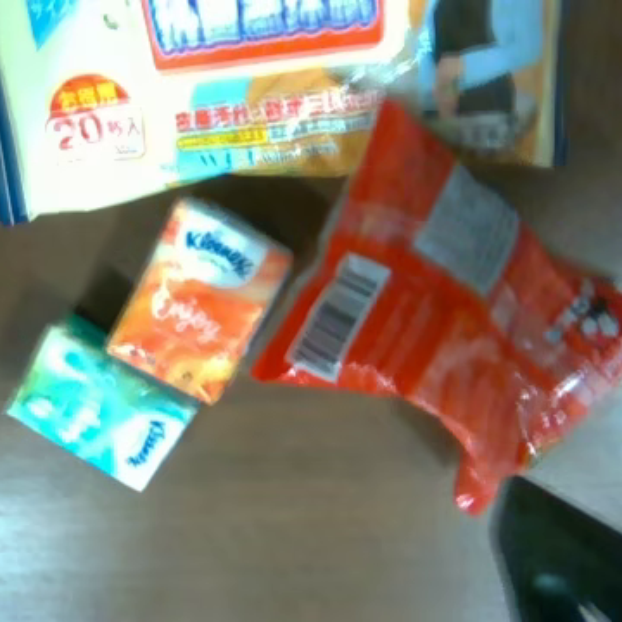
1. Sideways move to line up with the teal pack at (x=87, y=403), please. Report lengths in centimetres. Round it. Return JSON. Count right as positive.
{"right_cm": -7}
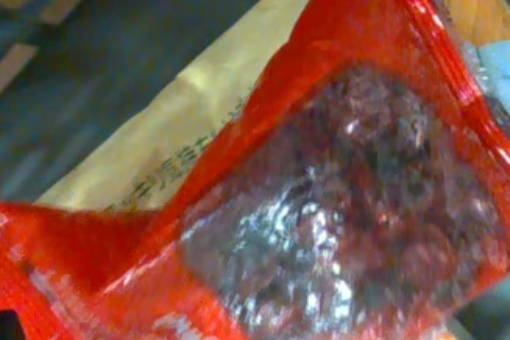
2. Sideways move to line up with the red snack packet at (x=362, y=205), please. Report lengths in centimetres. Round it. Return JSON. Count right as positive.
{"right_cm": 2}
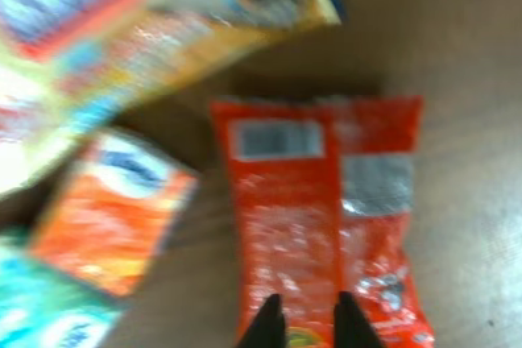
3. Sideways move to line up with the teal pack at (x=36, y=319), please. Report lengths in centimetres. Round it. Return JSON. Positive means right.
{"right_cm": -14}
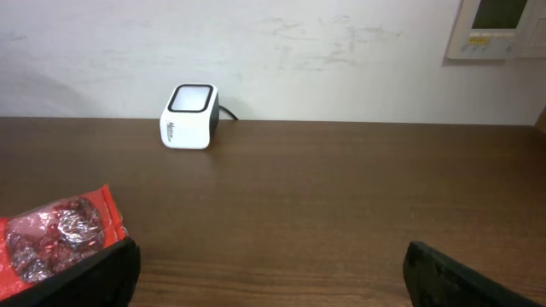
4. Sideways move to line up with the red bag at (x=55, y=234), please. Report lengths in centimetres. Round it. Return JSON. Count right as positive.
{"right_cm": -21}
